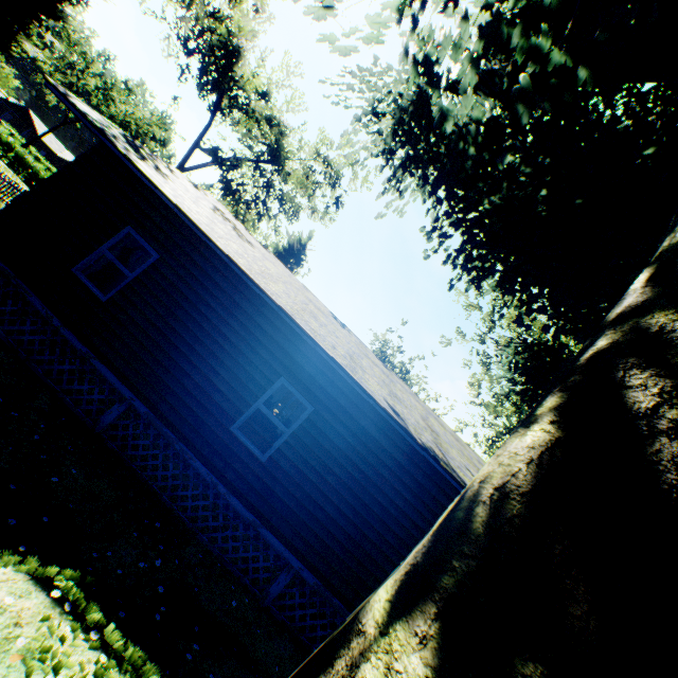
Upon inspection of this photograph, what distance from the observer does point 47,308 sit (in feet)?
24.0

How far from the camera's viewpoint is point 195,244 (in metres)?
8.01

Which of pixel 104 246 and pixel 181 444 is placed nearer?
pixel 181 444

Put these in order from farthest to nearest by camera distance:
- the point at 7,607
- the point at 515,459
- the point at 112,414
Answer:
1. the point at 112,414
2. the point at 7,607
3. the point at 515,459

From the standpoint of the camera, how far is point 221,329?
7750mm

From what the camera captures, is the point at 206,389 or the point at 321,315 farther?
the point at 321,315

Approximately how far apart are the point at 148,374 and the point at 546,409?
7.64 metres

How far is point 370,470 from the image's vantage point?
25.1ft

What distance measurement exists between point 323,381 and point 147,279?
183 inches

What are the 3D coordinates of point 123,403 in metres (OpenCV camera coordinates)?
(-4.60, 1.37, 7.23)

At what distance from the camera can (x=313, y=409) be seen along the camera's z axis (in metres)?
7.70

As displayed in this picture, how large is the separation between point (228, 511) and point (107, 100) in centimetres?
6542

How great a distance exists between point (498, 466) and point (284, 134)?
28.8 m

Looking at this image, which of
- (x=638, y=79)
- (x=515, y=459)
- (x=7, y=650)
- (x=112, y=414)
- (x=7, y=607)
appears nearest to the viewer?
(x=515, y=459)

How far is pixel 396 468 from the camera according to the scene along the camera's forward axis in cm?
772

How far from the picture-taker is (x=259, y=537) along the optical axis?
7.21m

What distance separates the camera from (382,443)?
25.5ft

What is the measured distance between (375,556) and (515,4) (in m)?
12.2

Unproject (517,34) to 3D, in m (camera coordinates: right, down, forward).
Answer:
(2.31, -3.94, 4.39)

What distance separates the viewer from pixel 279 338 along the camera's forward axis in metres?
7.88

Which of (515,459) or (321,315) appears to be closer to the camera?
(515,459)

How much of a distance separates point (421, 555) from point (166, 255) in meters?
8.12

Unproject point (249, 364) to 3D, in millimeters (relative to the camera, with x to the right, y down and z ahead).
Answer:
(-2033, 589, 7699)
